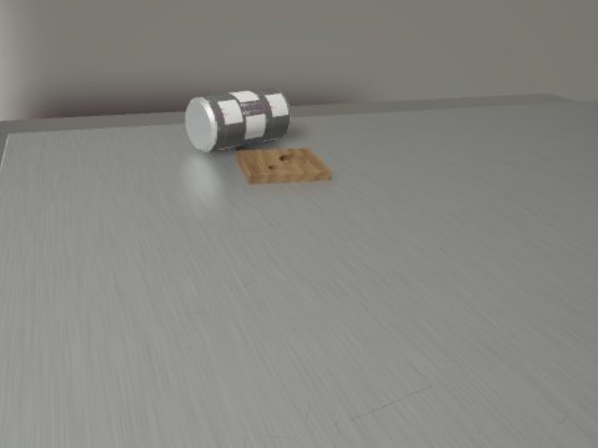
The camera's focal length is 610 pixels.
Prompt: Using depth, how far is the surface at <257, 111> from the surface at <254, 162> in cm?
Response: 10.0

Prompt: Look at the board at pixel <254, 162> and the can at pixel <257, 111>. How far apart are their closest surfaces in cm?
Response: 2.2

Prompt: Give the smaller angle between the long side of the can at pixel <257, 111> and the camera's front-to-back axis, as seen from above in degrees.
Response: 48

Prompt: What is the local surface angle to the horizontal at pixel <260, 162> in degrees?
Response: 0

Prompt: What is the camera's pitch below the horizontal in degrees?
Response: 23

